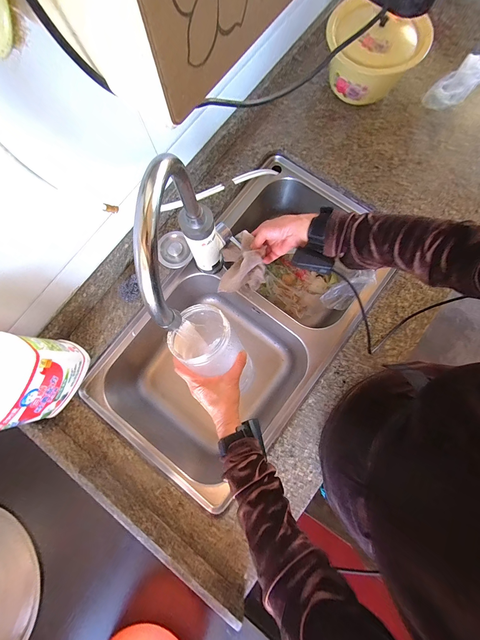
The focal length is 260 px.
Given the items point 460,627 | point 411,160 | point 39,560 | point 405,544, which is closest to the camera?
point 460,627

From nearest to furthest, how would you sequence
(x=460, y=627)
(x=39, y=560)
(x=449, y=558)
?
(x=460, y=627) → (x=449, y=558) → (x=39, y=560)

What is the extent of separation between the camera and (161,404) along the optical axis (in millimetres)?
713

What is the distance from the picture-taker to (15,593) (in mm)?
465

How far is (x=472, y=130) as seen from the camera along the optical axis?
0.671 m

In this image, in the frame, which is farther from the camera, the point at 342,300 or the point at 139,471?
the point at 342,300

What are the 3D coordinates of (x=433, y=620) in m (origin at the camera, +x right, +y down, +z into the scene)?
(0.122, 0.191, 0.165)

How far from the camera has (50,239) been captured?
41.5 centimetres

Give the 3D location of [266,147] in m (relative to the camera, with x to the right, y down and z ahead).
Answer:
(0.064, -0.425, 0.639)

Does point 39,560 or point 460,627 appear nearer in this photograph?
point 460,627

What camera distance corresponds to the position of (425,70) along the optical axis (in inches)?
27.97

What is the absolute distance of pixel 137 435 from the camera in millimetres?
551

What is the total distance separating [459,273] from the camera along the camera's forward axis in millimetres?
308

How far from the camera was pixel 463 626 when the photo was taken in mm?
153

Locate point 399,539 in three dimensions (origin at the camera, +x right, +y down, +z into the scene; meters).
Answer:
(0.127, 0.175, 0.208)

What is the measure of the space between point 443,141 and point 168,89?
789 mm

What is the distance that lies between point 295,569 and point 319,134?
2.697ft

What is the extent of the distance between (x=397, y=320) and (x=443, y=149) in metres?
0.469

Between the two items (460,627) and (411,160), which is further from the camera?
(411,160)

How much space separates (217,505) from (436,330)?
52.20 inches

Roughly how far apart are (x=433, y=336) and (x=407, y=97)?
1059 millimetres

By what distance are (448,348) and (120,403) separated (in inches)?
58.07

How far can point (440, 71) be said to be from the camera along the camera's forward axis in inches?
28.99
